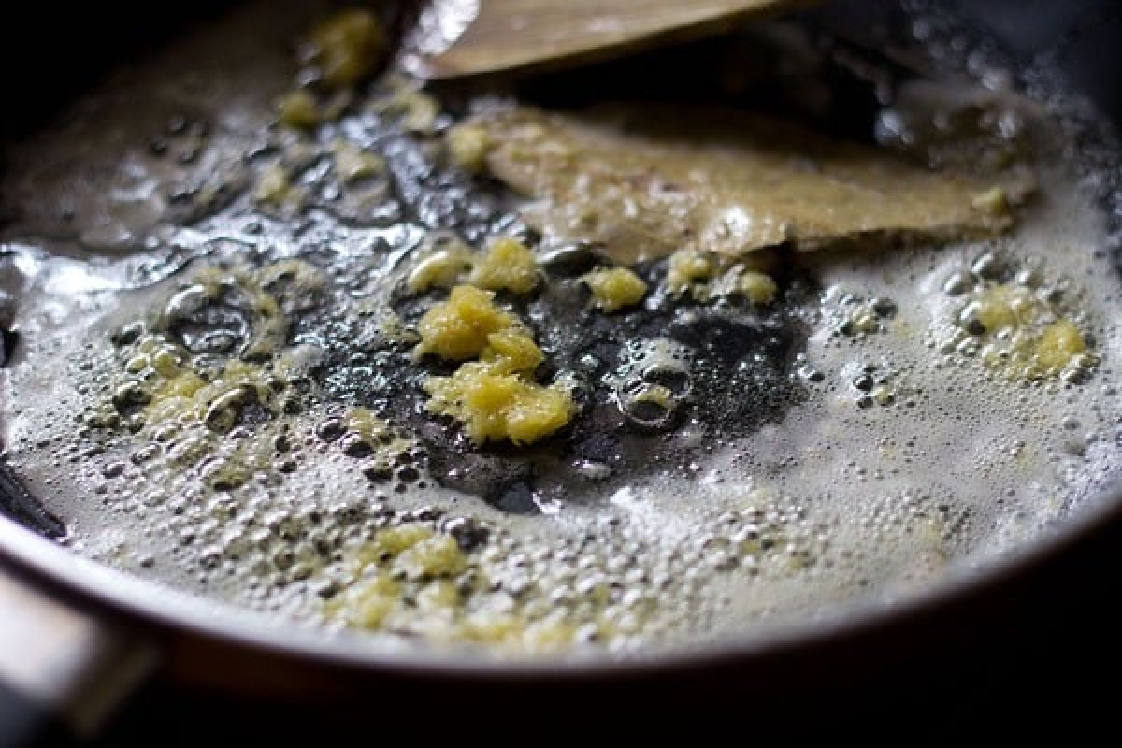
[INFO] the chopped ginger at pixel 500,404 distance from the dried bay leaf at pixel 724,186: 0.059m
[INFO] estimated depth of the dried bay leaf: 0.312m
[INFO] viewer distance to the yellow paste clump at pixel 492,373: 0.282m
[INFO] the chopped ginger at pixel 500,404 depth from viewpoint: 0.277m
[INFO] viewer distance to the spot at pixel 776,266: 0.301m
